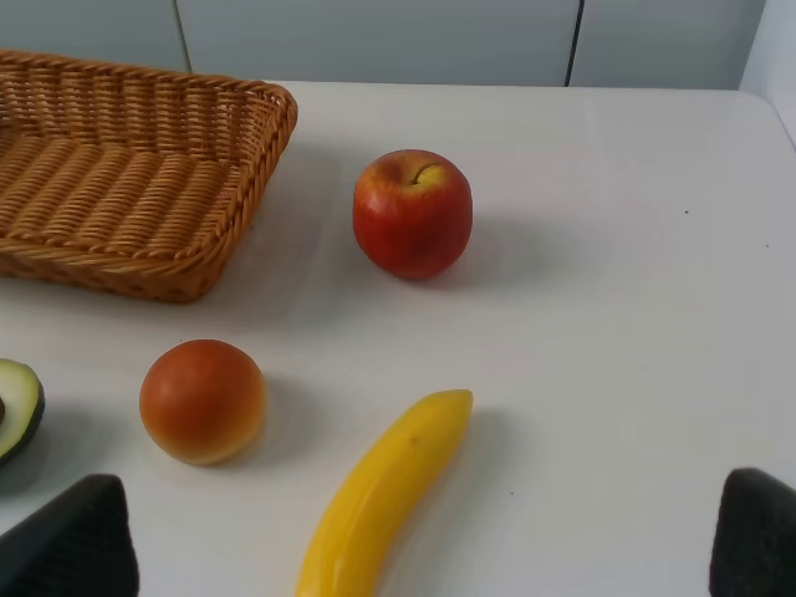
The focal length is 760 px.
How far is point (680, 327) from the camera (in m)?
0.49
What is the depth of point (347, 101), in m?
0.66
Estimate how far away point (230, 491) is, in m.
0.41
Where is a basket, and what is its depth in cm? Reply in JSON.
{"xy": [137, 168], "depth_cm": 57.4}
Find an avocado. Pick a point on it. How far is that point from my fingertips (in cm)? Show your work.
Where the fingertips would meet: pixel (416, 489), depth ≈ 12.0 cm
Avocado: pixel (20, 386), depth ≈ 41.2 cm
Forward = object depth − fingertip depth = 41.2 − 12.0 = 29.2 cm
Right of the fingertips ≈ -20.7 cm
Down from the fingertips ≈ 1.6 cm
Straight-line distance = √(forward² + right² + down²) = √(29.2² + (-20.7)² + 1.6²) = 35.8 cm
